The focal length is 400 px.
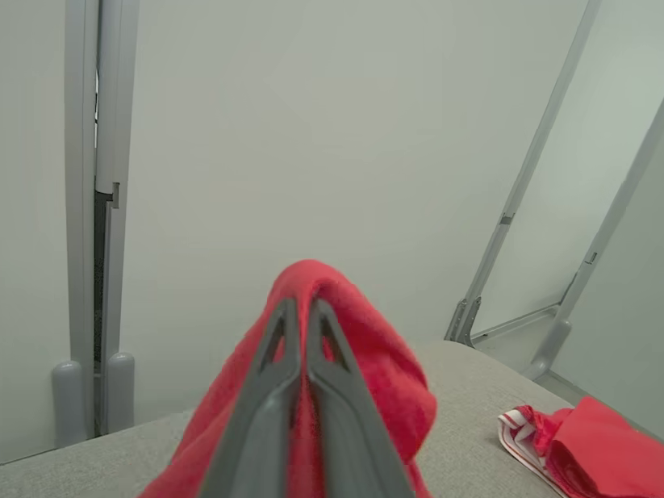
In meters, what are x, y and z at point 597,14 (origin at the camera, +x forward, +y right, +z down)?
(0.936, 0.594, -0.526)

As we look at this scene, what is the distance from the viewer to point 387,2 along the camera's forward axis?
0.657 m

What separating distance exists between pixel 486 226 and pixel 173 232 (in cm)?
90.9

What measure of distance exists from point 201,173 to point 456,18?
0.553 meters

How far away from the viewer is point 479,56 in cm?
85.0

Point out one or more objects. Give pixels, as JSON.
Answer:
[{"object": "garment", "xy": [377, 370]}]

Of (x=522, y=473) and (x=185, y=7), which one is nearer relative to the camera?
(x=522, y=473)

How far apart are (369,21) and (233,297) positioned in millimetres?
500

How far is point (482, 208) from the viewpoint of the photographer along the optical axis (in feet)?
3.687

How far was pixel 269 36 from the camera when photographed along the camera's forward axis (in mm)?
557

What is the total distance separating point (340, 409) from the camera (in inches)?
2.72

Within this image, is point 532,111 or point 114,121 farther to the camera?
point 532,111

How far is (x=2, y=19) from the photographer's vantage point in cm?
37.4

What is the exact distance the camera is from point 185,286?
2.044 feet

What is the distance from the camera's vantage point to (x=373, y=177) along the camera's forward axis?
80.0cm

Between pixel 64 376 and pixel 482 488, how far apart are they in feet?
1.850

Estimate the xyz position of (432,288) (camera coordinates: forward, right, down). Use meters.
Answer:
(1.125, 0.282, 0.112)

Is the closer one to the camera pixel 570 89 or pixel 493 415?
pixel 493 415
